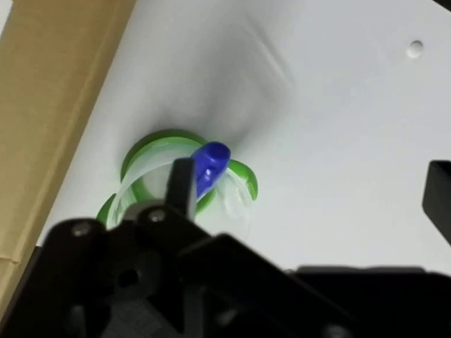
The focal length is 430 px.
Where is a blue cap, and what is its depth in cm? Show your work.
Pixel: (212, 155)
Opposite edges: (191, 156), (219, 177)
Span in the image = sqrt((219 - 191)^2 + (177 - 156)^2) = 35 px
True span ≈ 1.9 cm
Depth = focal length * true span / span in the image = 430 * 1.9 / 35 = 23.3 cm
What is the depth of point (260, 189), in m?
0.355
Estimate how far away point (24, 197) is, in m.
0.221
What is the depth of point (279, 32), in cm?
31.3
